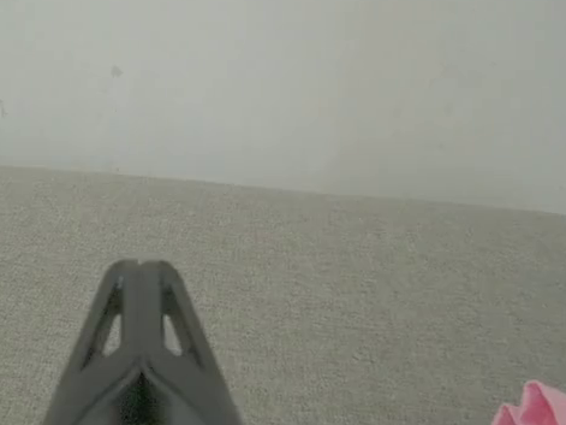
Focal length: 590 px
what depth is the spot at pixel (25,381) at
25.7 cm
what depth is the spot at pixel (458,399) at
30.5 cm
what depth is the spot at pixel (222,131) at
59.3 cm
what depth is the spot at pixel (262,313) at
33.1 cm
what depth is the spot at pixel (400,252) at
41.6 cm
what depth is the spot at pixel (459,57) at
56.1 cm
